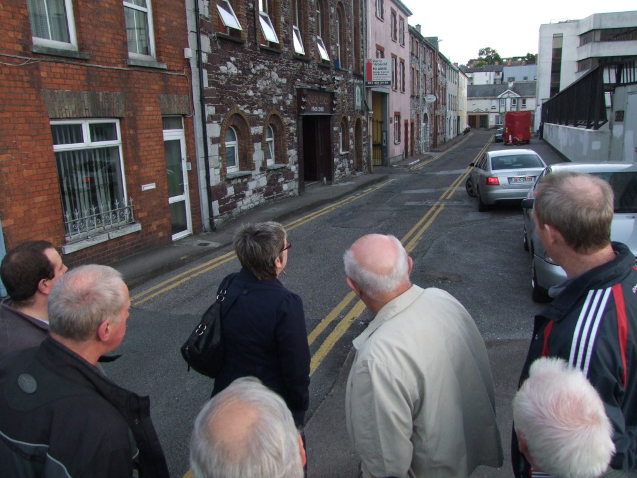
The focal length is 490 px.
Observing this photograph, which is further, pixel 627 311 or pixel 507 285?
pixel 507 285

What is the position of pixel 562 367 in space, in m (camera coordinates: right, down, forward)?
(0.80, 0.42, 1.63)

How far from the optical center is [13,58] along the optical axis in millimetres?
7109

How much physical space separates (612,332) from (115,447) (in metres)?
1.87

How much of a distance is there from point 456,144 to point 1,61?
5056 cm

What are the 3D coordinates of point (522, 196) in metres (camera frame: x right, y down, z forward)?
(5.16, -1.06, 12.52)

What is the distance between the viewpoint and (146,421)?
81.2 inches

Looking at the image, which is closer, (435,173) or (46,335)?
(46,335)

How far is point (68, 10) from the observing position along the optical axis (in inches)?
322

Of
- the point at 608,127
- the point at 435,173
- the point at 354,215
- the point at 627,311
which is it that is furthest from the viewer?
the point at 435,173

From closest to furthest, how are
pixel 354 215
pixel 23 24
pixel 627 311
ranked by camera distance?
pixel 627 311
pixel 23 24
pixel 354 215

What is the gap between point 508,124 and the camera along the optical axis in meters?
46.8

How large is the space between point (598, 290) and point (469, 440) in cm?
96

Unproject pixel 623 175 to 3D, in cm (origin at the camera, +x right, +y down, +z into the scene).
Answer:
(423, -89, 686)

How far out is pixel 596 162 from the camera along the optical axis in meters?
7.59

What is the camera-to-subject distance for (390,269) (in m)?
2.24

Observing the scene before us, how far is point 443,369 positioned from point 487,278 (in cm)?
587

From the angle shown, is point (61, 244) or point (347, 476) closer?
point (347, 476)

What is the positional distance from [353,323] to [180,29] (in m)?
8.09

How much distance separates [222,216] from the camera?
12.6 metres

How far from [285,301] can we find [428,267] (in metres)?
5.94

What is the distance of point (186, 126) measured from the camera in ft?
36.6

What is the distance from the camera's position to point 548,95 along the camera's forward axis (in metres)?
63.9
